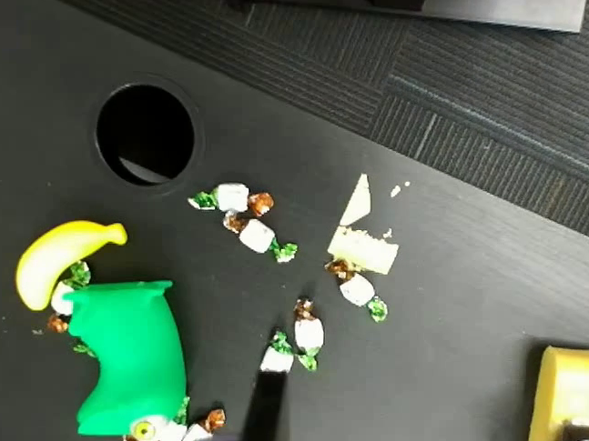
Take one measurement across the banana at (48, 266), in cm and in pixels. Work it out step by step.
Physical size ≈ 8.4 cm
Endpoints: (17, 292), (101, 224)
Apparent size = √((101 - 17)² + (292 - 224)²) = 108 px
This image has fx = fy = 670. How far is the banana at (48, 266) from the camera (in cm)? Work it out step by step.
Distance = focal length × physical size / apparent size = 670 × 8.4 / 108 = 52.1 cm
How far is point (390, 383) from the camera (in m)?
0.542
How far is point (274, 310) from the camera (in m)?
0.528
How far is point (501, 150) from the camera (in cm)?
124.3
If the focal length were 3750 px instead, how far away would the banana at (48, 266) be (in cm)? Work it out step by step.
Distance = focal length × physical size / apparent size = 3750 × 8.4 / 108 = 291.7 cm
